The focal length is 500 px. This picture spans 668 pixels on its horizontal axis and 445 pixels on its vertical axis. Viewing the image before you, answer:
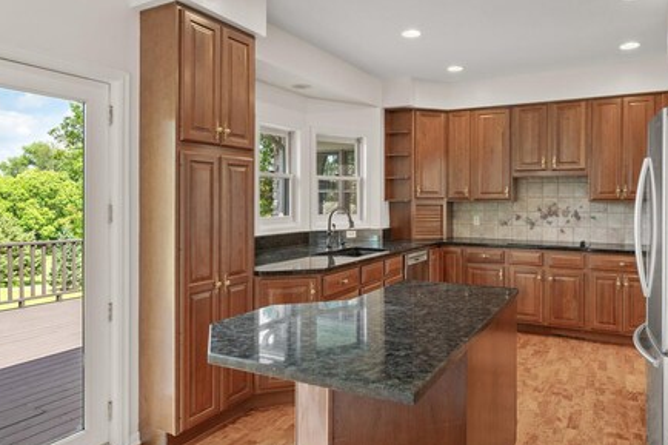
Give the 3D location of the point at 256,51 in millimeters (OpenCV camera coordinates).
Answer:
(-541, -1209, 3553)

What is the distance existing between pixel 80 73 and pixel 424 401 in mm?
2241

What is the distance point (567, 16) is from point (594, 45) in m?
0.84

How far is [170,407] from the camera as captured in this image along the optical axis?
2806mm

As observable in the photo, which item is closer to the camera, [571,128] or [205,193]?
[205,193]

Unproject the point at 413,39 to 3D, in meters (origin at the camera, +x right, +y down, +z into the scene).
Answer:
(0.66, -1.53, 4.09)

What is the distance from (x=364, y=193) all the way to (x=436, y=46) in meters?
1.82

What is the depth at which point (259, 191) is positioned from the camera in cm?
457

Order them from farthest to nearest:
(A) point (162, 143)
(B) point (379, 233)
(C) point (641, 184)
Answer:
(B) point (379, 233), (A) point (162, 143), (C) point (641, 184)

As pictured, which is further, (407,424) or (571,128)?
(571,128)

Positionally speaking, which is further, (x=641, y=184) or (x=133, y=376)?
(x=133, y=376)

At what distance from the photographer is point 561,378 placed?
381cm

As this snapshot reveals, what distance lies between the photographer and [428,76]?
17.3ft

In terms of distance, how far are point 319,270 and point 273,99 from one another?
1.89 m

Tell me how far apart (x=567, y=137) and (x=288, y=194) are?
2877mm

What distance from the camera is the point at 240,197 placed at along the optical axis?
3.19m

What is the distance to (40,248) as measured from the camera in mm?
2498

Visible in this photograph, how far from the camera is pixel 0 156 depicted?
2.35 meters

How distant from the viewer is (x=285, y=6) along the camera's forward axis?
3438 mm

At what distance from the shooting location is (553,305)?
4898 millimetres

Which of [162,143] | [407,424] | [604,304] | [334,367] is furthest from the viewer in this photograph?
[604,304]

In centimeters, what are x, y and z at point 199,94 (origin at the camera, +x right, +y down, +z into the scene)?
(-74, -72, 284)

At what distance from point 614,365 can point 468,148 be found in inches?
103
